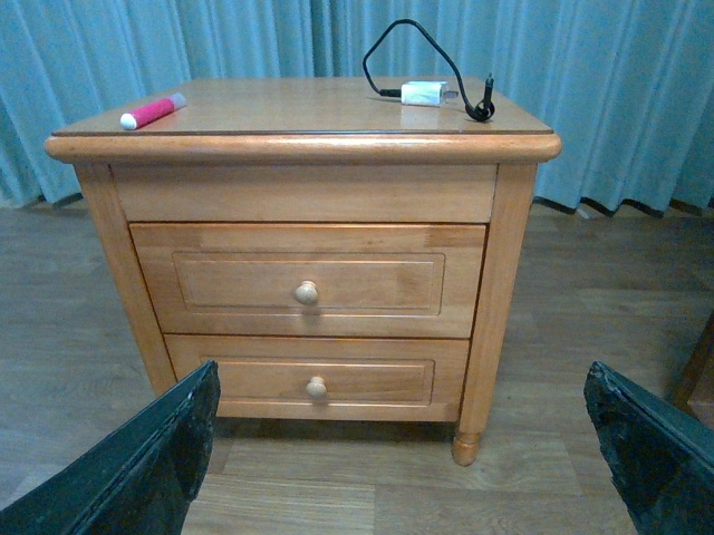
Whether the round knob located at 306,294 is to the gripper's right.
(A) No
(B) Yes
A
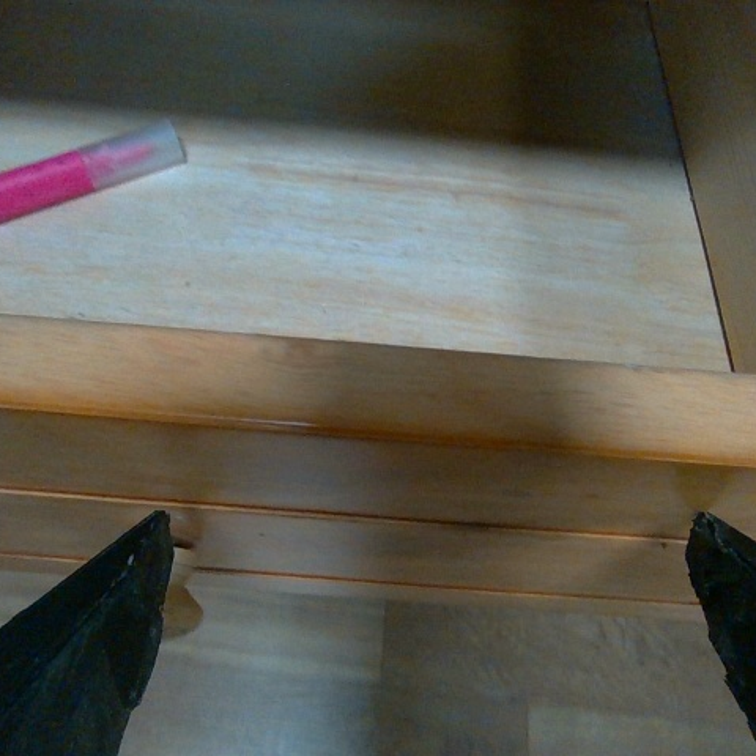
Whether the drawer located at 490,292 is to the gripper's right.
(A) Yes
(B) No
A
